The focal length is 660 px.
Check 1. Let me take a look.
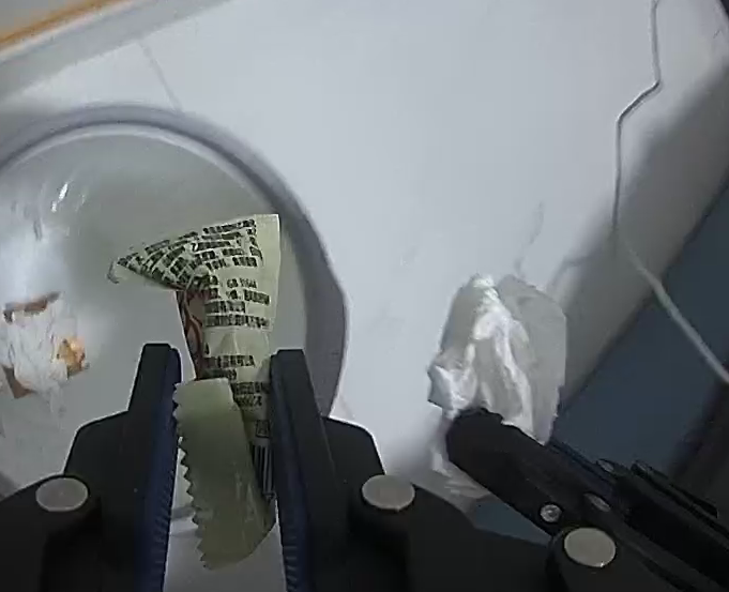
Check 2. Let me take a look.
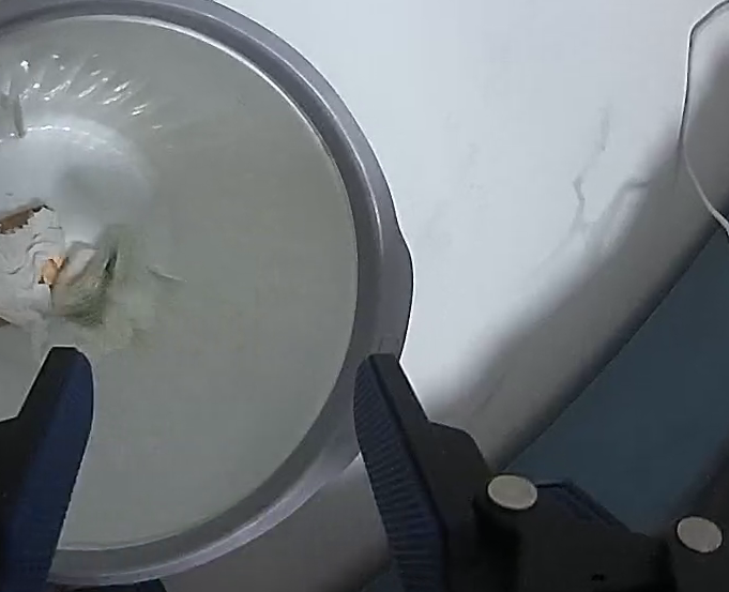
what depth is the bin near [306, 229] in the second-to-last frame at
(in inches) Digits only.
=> 13.3
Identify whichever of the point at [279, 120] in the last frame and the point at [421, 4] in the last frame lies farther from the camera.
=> point at [421, 4] in the last frame
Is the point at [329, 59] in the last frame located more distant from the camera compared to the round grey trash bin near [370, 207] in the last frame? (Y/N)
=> Y.
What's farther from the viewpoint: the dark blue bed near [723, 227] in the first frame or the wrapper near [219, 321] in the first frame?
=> dark blue bed
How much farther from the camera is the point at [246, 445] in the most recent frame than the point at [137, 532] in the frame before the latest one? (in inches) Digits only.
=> 6.8
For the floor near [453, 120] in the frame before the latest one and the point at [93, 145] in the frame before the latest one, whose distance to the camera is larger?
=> floor near [453, 120] in the frame before the latest one
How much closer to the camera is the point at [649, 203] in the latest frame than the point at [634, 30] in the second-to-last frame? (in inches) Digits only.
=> 9.5
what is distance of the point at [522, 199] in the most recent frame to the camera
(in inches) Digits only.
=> 22.8
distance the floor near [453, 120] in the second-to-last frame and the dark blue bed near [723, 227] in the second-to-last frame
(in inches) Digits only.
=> 19.1
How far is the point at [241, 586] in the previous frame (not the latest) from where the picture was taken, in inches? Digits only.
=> 20.8
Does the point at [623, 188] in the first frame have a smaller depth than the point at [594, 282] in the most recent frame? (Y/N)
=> N.
